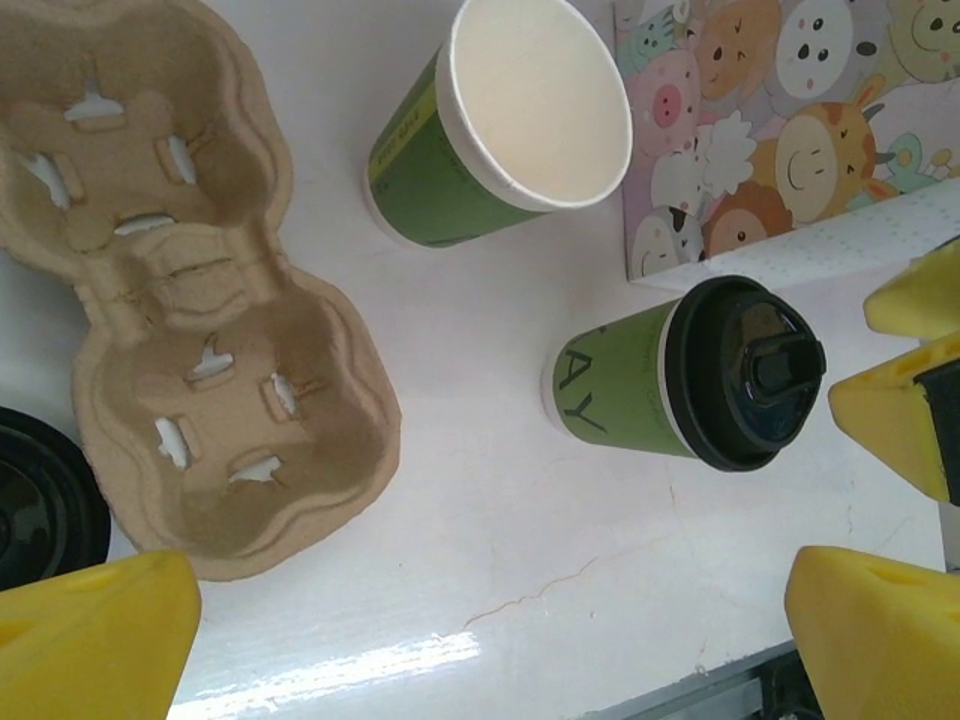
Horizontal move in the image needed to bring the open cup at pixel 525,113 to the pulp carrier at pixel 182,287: left.
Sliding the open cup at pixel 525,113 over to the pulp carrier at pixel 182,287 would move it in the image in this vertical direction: down.
